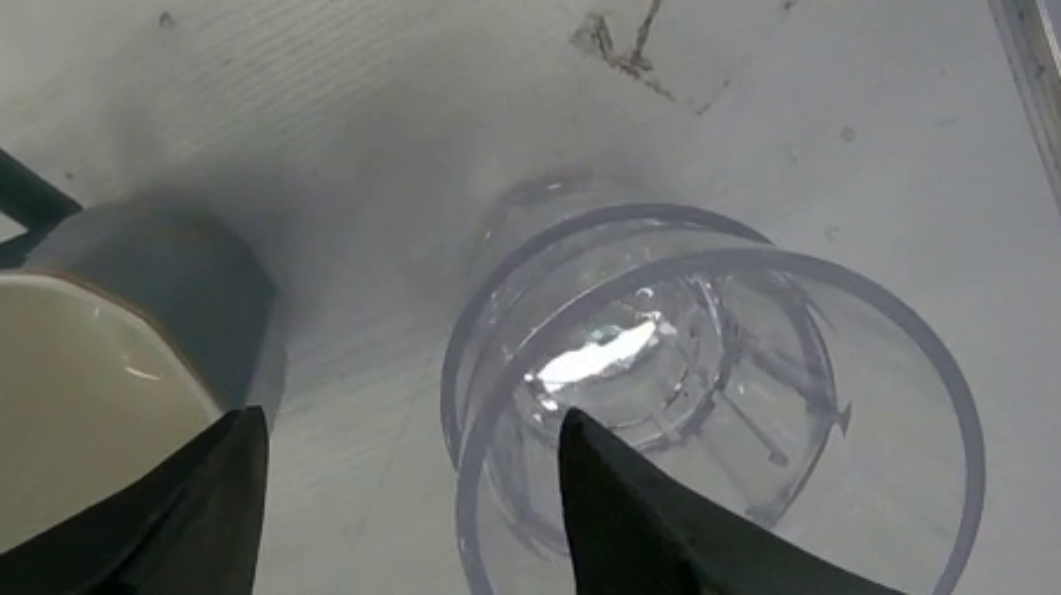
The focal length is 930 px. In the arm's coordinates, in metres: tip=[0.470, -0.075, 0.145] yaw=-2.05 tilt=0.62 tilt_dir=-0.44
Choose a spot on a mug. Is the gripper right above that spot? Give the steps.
Mug: pixel (29, 373)
Going straight down, the gripper lands at: (423, 226)
Gap right in the image ≈ -0.086 m
Gap up in the image ≈ -0.017 m
Image right, in the arm's axes = (cos(yaw), sin(yaw)) = (cos(-2.05), sin(-2.05)) = (-0.461, -0.887)
Image up, in the arm's axes = (-sin(yaw), cos(yaw)) = (0.887, -0.461)
Move = gap right · image right + gap up · image up = -0.086 · (-0.461, -0.887) + (-0.017) · (0.887, -0.461) = (0.025, 0.084) m
New position = tip + move = (0.470, -0.075) + (0.025, 0.084) = (0.495, 0.009) m
Length of the move = √(0.025² + 0.084²) = 0.088 m
Lined up (within 0.02 m)? 0.088 ≥ 0.02, so no
